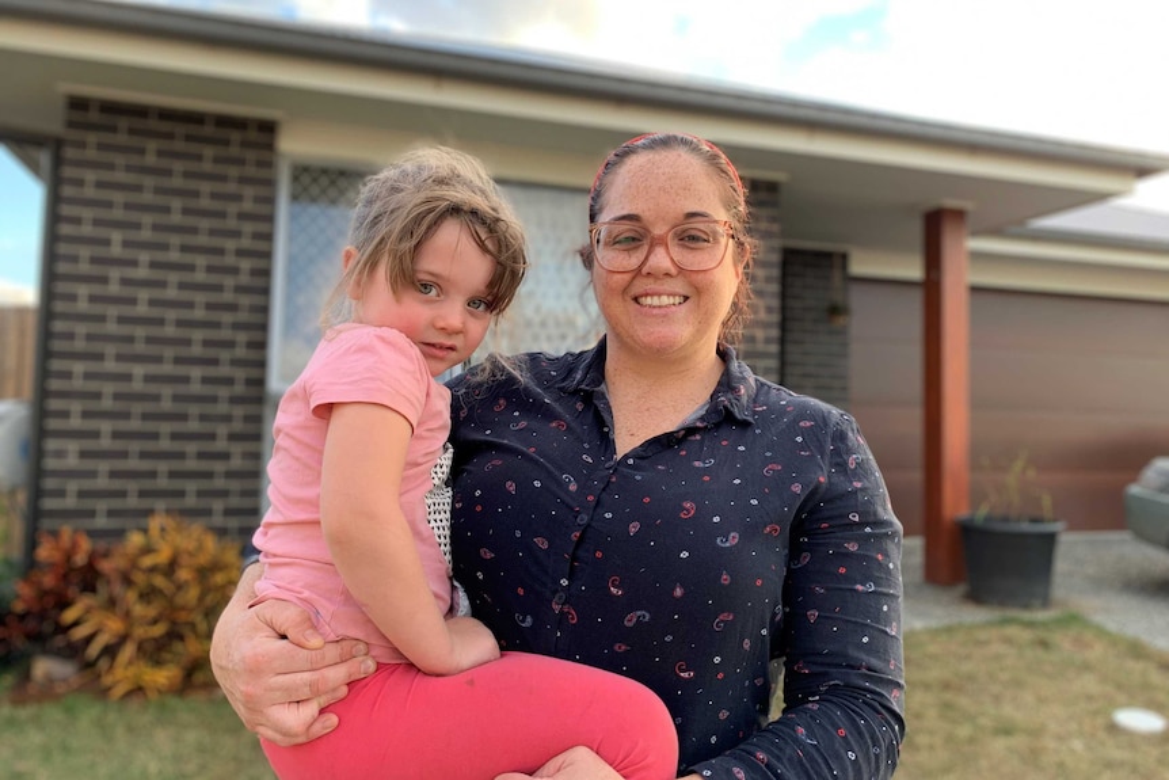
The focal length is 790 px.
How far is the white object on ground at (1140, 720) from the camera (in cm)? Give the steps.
Endpoints: (1111, 715), (1168, 724)
Physical size ≈ 28.1 cm
Apparent size = √((1168 - 1111)² + (724 - 715)²) = 58 px
Distance from the camera = focal length × physical size / apparent size = 790 × 28.1 / 58 = 382.7 cm
